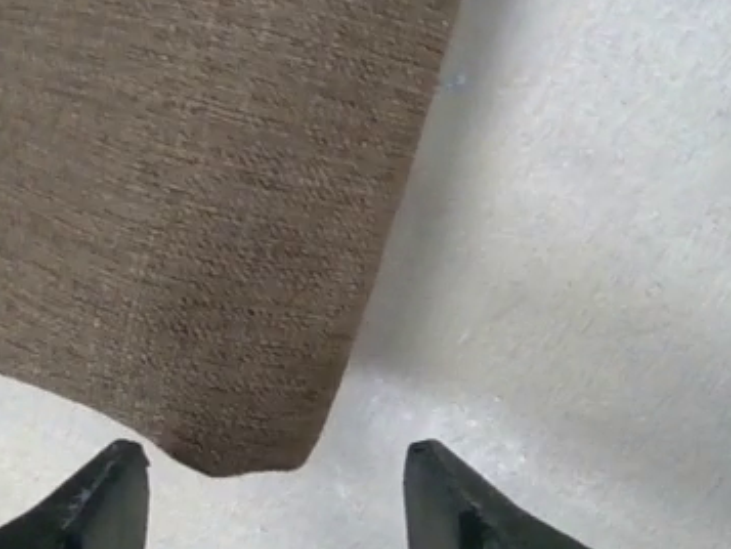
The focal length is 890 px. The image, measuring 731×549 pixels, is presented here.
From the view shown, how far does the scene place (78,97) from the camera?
0.541ft

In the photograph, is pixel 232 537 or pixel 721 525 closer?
pixel 721 525

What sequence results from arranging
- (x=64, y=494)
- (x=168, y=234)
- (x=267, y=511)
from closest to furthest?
(x=64, y=494)
(x=168, y=234)
(x=267, y=511)

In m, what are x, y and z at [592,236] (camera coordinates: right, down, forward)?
(0.043, -0.007, 0.178)

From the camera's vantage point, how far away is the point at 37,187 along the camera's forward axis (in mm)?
167

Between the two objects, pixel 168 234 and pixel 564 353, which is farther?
pixel 564 353

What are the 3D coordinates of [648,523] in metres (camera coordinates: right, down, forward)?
(0.059, 0.052, 0.188)

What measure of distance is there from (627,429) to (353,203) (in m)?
0.07

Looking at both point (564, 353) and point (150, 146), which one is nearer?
point (150, 146)

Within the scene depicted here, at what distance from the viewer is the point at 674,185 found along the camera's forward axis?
173mm

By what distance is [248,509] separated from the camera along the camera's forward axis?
0.675 feet

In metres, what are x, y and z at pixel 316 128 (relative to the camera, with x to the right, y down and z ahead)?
(-0.009, -0.024, 0.153)

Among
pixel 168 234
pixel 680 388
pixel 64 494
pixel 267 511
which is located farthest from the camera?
pixel 267 511

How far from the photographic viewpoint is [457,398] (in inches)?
7.47

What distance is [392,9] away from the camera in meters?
0.15

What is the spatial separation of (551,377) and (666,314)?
0.082ft

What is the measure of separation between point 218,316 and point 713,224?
0.09 m

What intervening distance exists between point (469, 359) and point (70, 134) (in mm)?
91

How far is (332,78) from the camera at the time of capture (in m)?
0.15

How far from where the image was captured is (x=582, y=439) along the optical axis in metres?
0.19

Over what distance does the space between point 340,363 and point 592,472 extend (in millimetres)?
62

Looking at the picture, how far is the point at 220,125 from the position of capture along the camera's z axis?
152 mm

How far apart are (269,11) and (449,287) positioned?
6.7 centimetres
